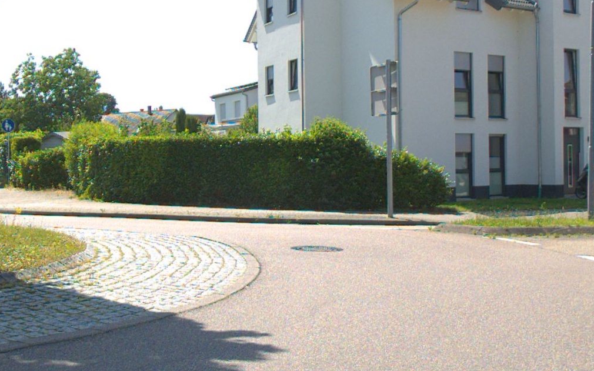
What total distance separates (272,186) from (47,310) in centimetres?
1948

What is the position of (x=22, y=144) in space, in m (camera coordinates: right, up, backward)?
(-12.43, 1.73, -42.17)

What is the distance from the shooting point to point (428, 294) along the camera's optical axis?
33.3 ft

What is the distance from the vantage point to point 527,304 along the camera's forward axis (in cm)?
973

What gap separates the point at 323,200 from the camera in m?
27.4

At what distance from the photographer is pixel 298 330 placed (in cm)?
798

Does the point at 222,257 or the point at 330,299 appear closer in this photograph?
the point at 330,299

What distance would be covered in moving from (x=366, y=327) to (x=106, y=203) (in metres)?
22.0

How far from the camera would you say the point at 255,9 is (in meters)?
39.9

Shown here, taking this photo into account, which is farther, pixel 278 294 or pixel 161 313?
pixel 278 294

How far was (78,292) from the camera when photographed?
30.3 feet

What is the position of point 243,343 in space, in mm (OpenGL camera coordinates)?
(-406, -1144, -7266)

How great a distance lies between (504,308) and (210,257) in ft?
15.4

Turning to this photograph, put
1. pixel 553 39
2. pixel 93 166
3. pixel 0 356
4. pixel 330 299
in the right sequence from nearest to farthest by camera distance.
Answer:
pixel 0 356, pixel 330 299, pixel 93 166, pixel 553 39

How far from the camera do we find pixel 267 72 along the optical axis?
129ft

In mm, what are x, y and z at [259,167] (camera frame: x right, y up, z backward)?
(-1109, 515, -27787)

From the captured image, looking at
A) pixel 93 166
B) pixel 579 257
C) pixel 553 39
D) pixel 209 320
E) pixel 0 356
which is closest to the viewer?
pixel 0 356

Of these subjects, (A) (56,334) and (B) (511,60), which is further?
(B) (511,60)

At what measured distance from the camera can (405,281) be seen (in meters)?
11.1

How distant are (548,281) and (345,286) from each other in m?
2.57

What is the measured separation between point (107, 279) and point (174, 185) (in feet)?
60.8

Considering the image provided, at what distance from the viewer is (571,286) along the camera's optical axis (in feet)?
36.8

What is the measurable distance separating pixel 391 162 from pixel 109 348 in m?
21.3
